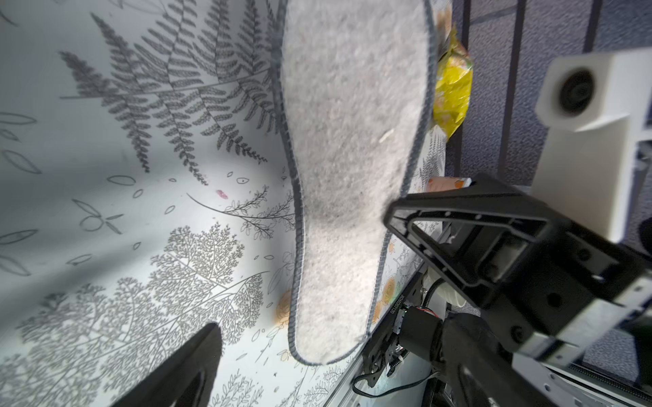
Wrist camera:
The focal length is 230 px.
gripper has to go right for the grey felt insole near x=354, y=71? Yes.
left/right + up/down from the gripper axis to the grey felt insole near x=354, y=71 1.1 cm to the right, 9.1 cm up.
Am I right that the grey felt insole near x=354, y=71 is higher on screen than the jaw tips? Yes.
